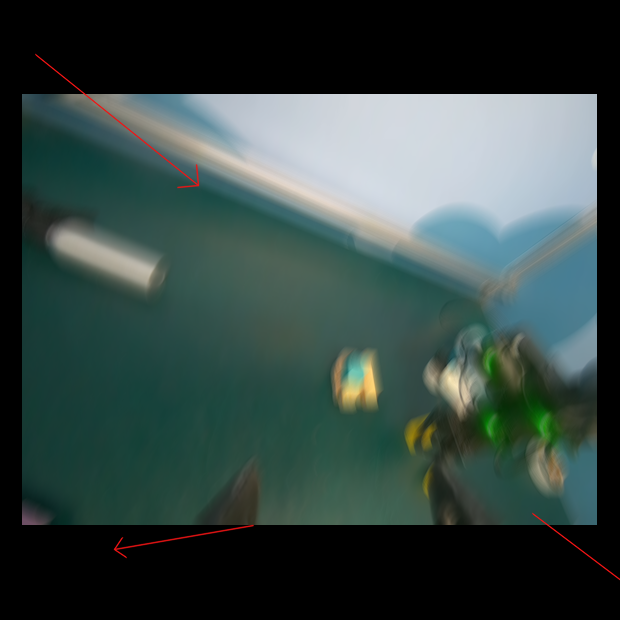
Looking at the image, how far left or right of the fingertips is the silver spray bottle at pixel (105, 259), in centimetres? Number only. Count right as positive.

-28.9

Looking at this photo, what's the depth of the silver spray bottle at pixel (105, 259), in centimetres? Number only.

29.5

